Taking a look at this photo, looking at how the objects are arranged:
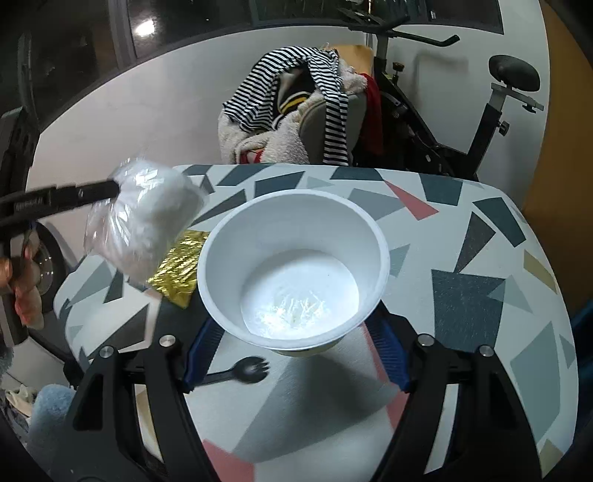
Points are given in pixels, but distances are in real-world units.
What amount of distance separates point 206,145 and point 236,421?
45.91 inches

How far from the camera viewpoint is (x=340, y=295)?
0.113 m

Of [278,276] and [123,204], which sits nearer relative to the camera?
[278,276]

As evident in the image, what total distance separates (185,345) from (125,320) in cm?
29.1

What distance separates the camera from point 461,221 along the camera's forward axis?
29.9 cm

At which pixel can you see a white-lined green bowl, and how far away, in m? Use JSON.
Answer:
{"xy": [293, 267], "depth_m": 0.128}

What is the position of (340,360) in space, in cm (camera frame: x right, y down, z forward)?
(4.1, 11.6, 19.3)

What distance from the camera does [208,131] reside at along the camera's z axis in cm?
99.9

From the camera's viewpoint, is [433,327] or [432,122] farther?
[432,122]

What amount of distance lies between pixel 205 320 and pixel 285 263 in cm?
5.8

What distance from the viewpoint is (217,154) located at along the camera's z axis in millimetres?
1090

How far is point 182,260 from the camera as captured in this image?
0.289m

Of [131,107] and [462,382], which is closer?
[462,382]

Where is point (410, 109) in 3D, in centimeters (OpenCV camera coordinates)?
(49.3, -55.6, 78.6)

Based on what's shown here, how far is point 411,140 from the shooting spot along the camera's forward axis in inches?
34.95

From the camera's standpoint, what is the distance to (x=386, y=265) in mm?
89

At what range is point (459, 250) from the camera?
10.22 inches

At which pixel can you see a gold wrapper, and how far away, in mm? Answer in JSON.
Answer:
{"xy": [178, 267], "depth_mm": 282}

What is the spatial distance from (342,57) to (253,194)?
71.2cm
